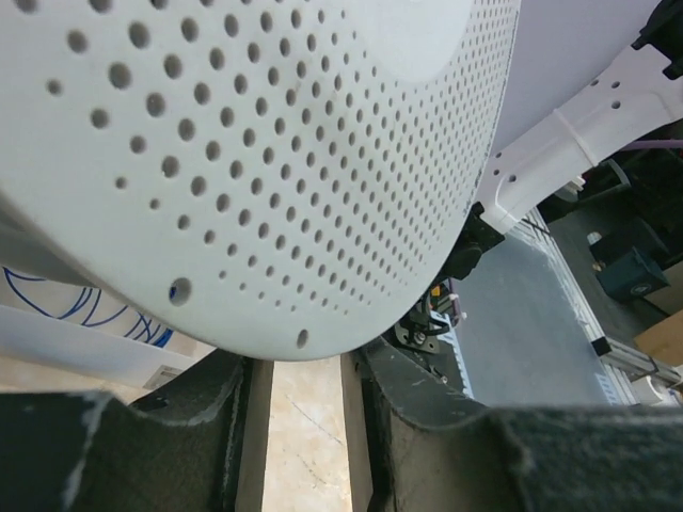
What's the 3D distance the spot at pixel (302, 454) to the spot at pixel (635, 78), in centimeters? From the spot at pixel (302, 454) to the spot at pixel (635, 78) it is 42.1 cm.
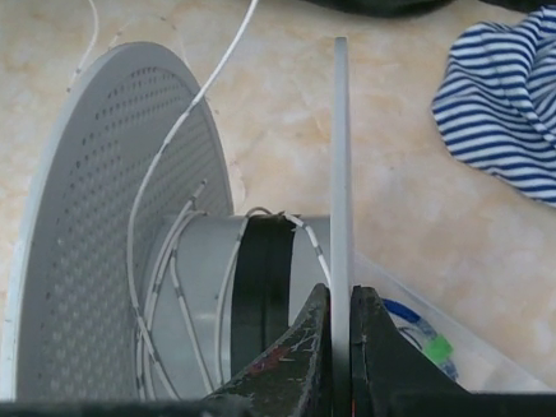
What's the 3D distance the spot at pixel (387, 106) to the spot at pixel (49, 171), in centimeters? From the spot at pixel (387, 106) to the spot at pixel (49, 171) it is 38.8 cm.
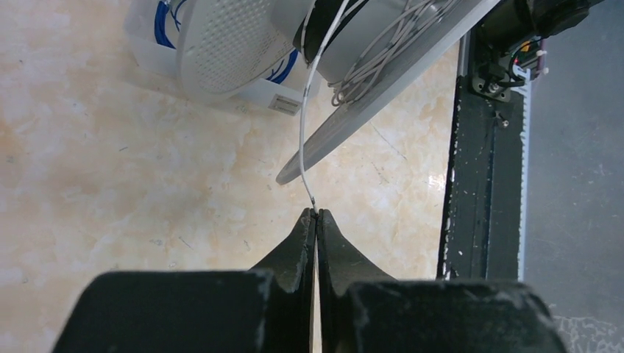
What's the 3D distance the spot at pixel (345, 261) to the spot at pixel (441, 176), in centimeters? From the spot at pixel (345, 261) to the spot at pixel (441, 176) it is 35.5 cm.
